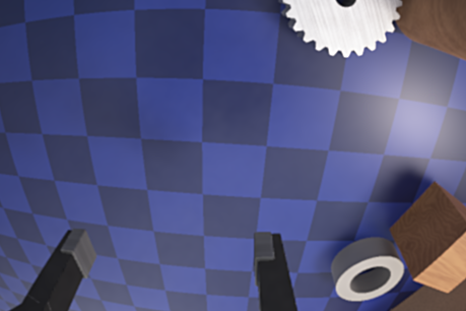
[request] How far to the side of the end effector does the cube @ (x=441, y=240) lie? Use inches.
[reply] 5.8 inches right to line up with the cube @ (x=441, y=240).
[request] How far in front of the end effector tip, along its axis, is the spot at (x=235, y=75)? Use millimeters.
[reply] Approximately 58 millimeters.
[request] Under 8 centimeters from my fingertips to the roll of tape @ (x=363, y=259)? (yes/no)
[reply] no
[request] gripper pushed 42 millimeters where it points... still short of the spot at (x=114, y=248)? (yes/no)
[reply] yes
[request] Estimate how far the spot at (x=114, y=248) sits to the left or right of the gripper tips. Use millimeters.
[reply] Best guess: 66 millimeters left.
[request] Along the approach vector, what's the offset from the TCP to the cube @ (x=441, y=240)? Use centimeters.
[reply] 1.8 centimeters in the pointing direction.
